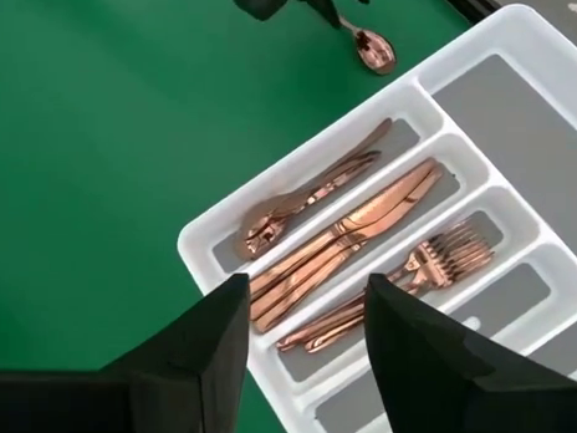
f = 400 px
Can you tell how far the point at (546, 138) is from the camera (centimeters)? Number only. 38.8
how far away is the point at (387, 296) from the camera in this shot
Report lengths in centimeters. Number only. 9.1
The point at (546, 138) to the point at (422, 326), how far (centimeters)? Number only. 39.1
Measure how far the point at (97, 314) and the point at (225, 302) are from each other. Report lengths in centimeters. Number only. 36.5
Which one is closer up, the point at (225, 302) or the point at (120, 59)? point at (225, 302)
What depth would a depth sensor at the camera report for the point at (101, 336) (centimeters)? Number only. 38.6
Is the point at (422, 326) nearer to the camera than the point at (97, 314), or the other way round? point at (422, 326)
